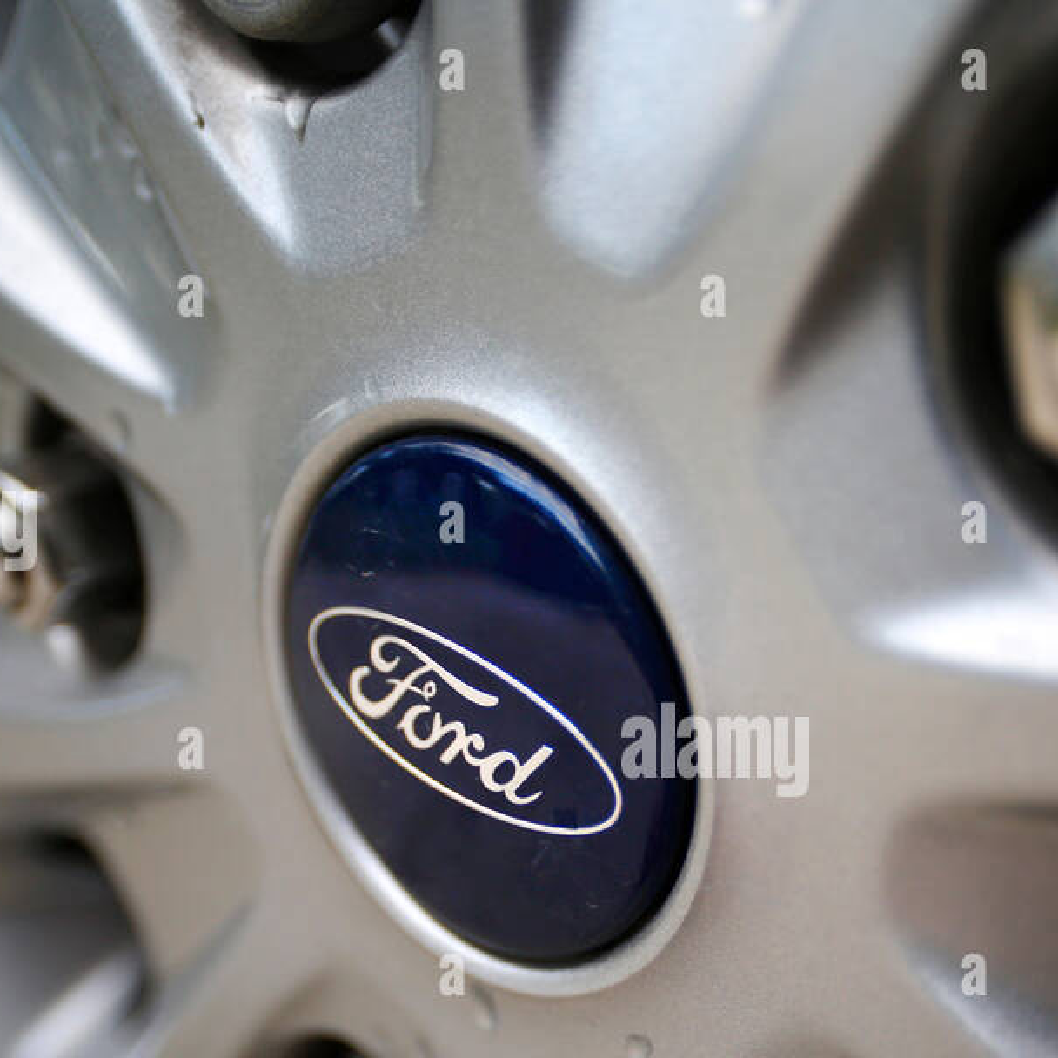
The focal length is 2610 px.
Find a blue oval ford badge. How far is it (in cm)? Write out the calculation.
Pixel: (488, 698)
Edges: (383, 449), (592, 950)
Size in pixels = √((592 - 383)² + (950 - 449)²) = 543 px
Real size ≈ 4.8 cm
Depth = focal length · real size / size in pixels = 2610 · 4.8 / 543 = 23.1 cm
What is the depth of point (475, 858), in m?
0.238
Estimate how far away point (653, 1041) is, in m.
0.234
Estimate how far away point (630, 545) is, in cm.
21.7
